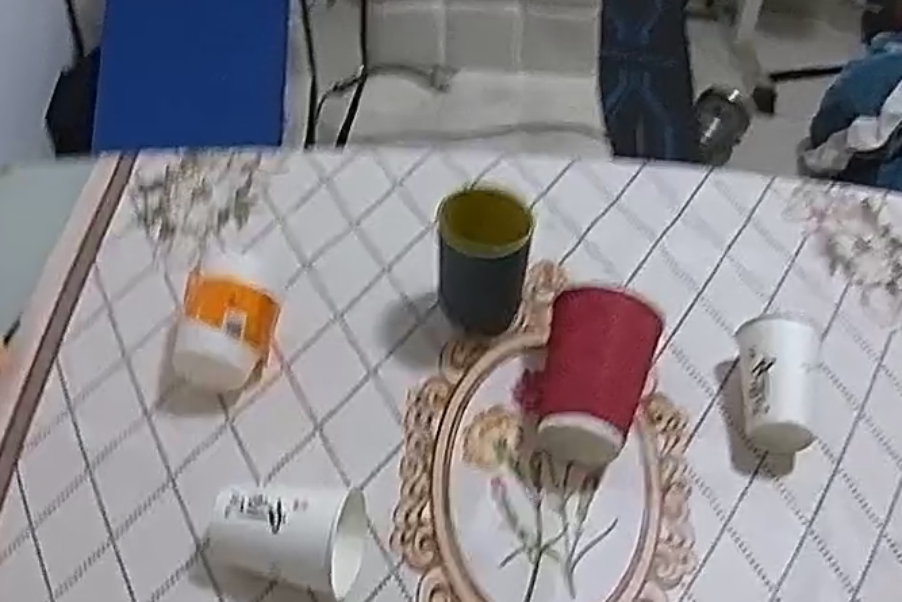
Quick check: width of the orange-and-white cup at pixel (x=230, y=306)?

69 mm

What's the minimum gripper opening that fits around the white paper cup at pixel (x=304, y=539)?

60 mm

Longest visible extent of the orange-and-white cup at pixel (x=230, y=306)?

104 mm

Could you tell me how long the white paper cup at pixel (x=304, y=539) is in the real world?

107 mm

